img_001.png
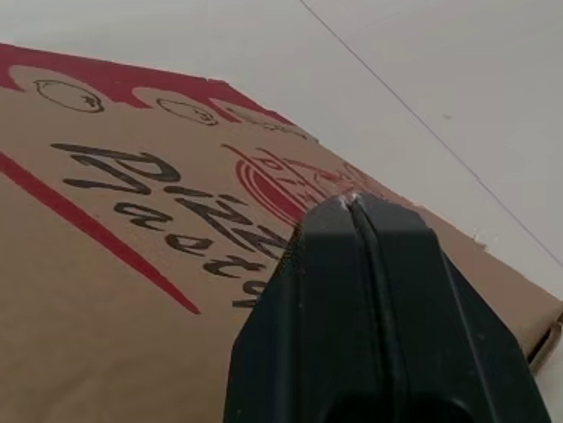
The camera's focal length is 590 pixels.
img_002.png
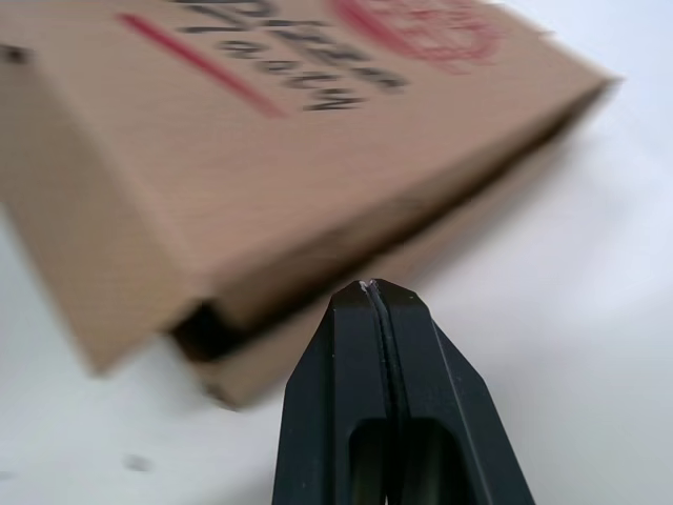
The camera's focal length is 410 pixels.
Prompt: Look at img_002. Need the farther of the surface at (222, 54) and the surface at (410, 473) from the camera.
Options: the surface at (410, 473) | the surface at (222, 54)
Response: the surface at (222, 54)

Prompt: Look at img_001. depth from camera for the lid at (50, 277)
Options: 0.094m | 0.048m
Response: 0.094m

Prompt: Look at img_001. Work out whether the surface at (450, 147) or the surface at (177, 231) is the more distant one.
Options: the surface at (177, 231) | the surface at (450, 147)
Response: the surface at (450, 147)

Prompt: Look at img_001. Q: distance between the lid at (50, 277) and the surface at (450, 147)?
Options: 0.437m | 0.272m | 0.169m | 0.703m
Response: 0.272m

